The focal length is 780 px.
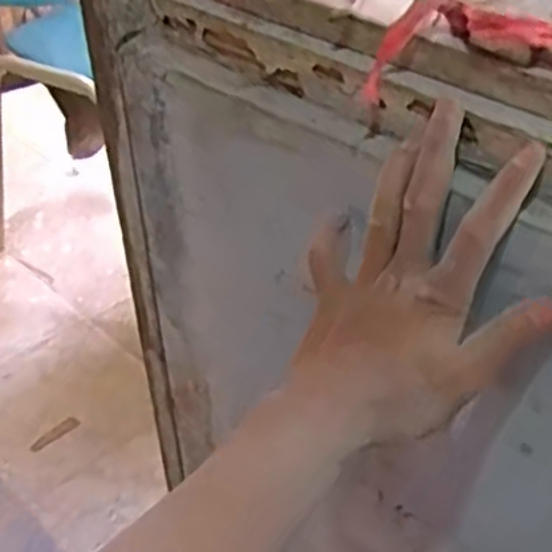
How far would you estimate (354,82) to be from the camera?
1.538 feet

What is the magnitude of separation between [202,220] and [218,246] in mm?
23

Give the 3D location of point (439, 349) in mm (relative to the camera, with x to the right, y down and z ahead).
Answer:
(84, 38, 401)

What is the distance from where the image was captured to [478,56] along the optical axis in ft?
1.377

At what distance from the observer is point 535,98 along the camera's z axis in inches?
15.93

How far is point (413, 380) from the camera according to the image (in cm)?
39.6

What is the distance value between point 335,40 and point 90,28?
21.6cm

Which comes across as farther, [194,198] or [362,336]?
[194,198]

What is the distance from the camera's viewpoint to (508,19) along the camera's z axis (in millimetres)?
390

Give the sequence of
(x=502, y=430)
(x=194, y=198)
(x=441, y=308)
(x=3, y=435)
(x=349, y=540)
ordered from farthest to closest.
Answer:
1. (x=3, y=435)
2. (x=349, y=540)
3. (x=194, y=198)
4. (x=502, y=430)
5. (x=441, y=308)

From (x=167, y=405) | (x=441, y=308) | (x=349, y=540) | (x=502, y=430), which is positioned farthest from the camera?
(x=167, y=405)

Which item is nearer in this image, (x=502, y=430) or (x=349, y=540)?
(x=502, y=430)

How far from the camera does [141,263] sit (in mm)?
722

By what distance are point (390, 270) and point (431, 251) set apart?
24 millimetres

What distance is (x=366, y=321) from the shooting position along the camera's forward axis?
1.384ft

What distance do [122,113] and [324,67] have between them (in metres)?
0.206

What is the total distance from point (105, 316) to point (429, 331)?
3.716ft

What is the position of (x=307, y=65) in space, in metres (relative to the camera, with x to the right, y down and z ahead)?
(0.019, -0.125, 0.490)

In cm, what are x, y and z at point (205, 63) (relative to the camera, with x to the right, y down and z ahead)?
(-4.7, -13.8, 53.5)

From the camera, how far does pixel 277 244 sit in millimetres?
571

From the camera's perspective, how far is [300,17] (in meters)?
0.499

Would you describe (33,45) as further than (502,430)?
Yes

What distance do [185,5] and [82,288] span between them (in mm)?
1049
